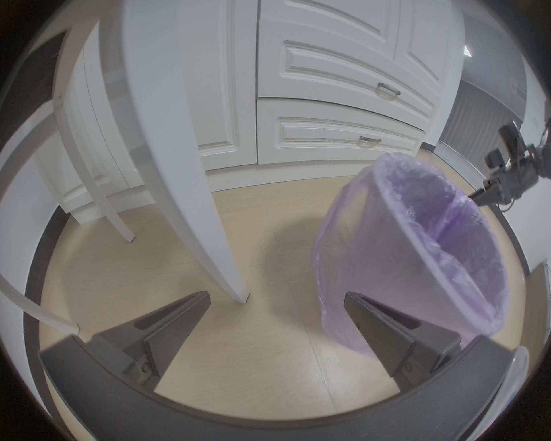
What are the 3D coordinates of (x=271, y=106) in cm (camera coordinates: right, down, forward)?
(-0.8, -27.8, 30.5)

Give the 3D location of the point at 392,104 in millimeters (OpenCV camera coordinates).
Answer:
(392, -388, 329)

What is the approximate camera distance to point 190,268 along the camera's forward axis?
29.2 centimetres

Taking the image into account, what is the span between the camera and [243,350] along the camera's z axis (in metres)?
0.20

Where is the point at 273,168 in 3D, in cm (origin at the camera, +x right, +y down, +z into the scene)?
(-0.6, -16.5, 45.7)

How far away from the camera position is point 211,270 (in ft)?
0.44

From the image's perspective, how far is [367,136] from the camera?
16.67 inches

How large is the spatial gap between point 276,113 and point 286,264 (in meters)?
0.36

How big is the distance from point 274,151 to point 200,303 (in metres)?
0.41

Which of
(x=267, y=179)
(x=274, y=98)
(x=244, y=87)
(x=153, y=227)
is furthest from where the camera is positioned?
(x=267, y=179)

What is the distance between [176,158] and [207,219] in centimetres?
4.4

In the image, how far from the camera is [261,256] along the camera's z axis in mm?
323

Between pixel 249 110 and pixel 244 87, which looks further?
pixel 249 110

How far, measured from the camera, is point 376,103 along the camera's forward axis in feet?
1.07

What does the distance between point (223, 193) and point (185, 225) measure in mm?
407

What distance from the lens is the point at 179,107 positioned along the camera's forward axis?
4.5cm

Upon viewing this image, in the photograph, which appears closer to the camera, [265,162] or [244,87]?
[244,87]

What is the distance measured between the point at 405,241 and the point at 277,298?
24.7cm

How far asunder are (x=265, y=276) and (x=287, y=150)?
34.5cm

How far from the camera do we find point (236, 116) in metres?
0.30

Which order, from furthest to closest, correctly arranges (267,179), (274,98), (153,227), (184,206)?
(267,179), (153,227), (274,98), (184,206)

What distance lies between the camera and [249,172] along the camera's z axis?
17.48 inches

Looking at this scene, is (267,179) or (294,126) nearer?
(294,126)
